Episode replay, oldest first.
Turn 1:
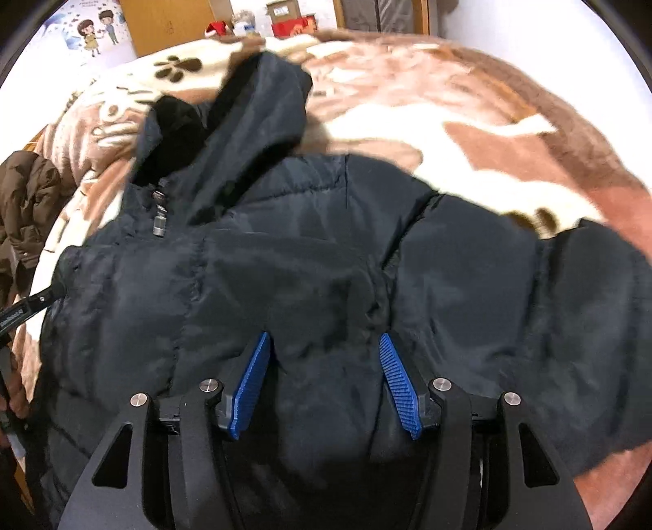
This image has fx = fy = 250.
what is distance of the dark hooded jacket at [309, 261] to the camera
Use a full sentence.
The photo places the dark hooded jacket at [309, 261] at a depth of 127 millimeters.
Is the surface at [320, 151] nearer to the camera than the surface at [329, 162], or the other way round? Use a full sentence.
Between the surface at [320, 151] and the surface at [329, 162], the nearer to the camera turns out to be the surface at [329, 162].
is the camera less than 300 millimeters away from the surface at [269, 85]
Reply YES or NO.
YES.
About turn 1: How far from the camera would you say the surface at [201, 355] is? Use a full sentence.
Relative to the camera, the surface at [201, 355] sits at a depth of 112 millimeters.
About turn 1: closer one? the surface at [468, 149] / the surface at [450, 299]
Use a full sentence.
Depth-wise, of the surface at [468, 149] and the surface at [450, 299], the nearer is the surface at [450, 299].
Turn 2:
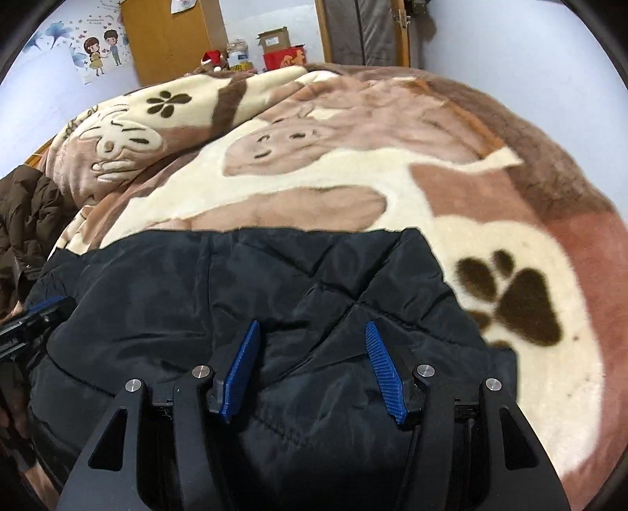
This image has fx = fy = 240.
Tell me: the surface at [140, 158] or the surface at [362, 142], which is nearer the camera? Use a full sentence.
Comparing the surface at [140, 158] and the surface at [362, 142], the smaller distance from the camera belongs to the surface at [362, 142].
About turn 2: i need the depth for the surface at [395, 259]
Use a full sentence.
The range from the camera to the surface at [395, 259] is 154 millimeters.
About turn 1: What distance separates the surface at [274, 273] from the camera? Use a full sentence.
In camera coordinates, the surface at [274, 273] has a depth of 125 millimeters.
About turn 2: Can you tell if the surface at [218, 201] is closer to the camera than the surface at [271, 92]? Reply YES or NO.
YES.
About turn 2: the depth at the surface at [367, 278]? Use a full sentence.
The camera's distance to the surface at [367, 278] comes out to 152 millimeters.
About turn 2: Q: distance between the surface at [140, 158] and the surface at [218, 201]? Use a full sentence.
A string stretched from the surface at [140, 158] to the surface at [218, 201] would measure 341 millimeters.
